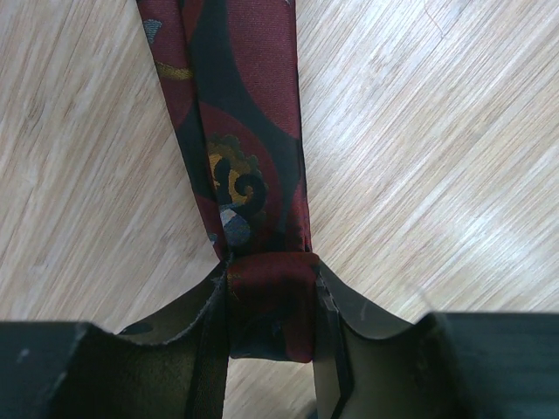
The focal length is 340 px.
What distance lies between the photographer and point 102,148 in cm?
12.4

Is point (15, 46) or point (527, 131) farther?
point (527, 131)

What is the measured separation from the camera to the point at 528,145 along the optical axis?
0.461 ft

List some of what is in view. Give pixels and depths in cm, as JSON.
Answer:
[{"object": "strip", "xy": [244, 131], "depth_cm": 11.7}]

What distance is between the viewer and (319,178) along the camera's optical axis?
0.14 m

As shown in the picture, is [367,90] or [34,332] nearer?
[34,332]

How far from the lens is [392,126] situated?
0.13 metres

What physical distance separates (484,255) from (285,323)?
11.0 cm

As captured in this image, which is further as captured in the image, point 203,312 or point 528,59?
point 528,59

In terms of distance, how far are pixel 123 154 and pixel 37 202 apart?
4.0 centimetres

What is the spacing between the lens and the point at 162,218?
13.9 centimetres

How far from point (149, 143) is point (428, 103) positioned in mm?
105

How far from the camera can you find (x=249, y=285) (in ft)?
0.38

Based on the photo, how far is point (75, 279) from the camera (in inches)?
5.86

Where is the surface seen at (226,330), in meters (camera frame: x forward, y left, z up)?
(0.112, 0.017, -0.039)

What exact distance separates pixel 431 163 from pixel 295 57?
0.231 ft

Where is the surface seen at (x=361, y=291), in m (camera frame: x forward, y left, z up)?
(0.168, -0.040, -0.040)

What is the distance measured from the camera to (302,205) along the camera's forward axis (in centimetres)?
13.4
